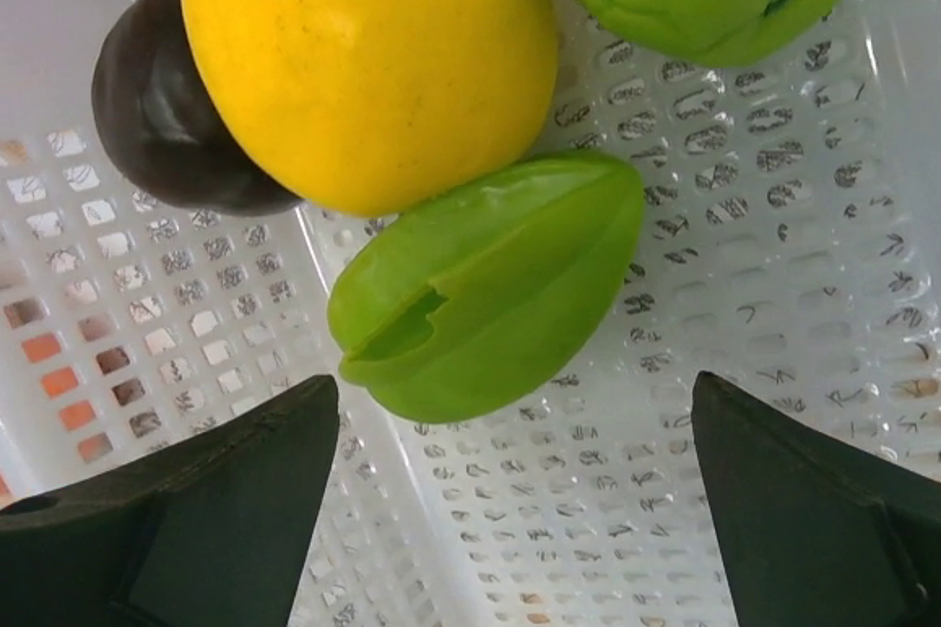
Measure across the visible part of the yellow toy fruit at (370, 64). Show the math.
True size ≈ 7.3 cm
Endpoints: (197, 64), (556, 64)
Size in pixels = 556 - 197 = 359 px
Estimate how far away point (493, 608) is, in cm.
25.7
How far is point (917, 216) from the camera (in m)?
0.147
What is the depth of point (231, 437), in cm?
10.3
